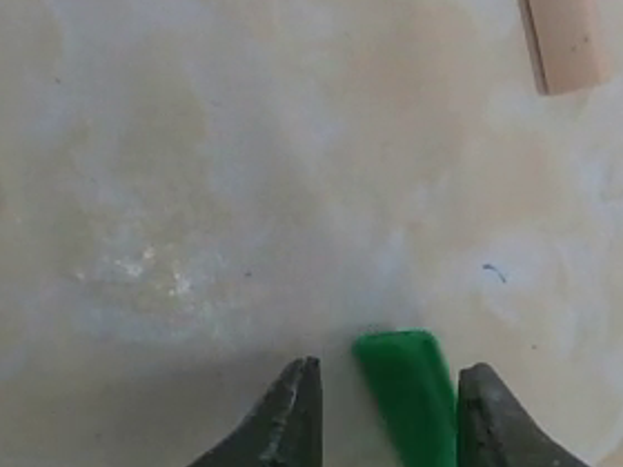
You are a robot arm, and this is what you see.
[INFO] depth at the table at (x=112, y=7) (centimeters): 14
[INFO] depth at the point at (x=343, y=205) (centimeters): 16
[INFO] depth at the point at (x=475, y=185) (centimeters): 17
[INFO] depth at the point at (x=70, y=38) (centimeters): 14
